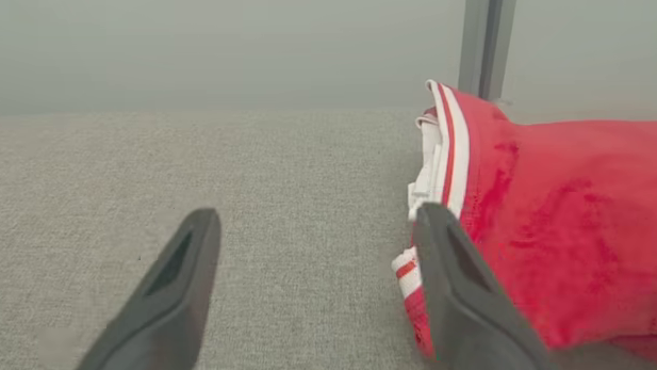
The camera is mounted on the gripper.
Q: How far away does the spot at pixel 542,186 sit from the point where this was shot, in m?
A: 0.244 meters
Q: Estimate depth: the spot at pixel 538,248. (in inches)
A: 9.0 inches
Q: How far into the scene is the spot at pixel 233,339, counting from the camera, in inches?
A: 9.6 inches
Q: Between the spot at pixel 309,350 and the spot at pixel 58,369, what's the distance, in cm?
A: 11.0 centimeters
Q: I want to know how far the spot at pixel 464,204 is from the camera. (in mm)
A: 250 millimeters
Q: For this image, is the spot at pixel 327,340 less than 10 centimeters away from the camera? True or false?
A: False
